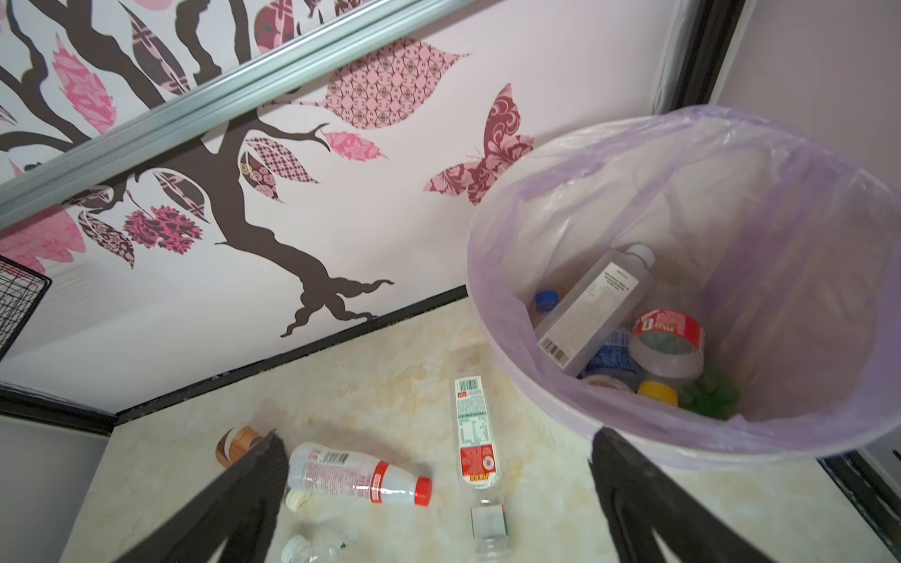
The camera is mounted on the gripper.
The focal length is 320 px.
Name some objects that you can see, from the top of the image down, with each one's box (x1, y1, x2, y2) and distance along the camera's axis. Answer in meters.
purple plastic bag: [468, 106, 901, 467]; 0.244 m
clear plastic bottle: [535, 244, 654, 377]; 0.321 m
clear plastic bottle: [629, 281, 705, 406]; 0.307 m
white and red carton: [454, 376, 498, 489]; 0.379 m
white bottle with red cap: [288, 442, 432, 506]; 0.435 m

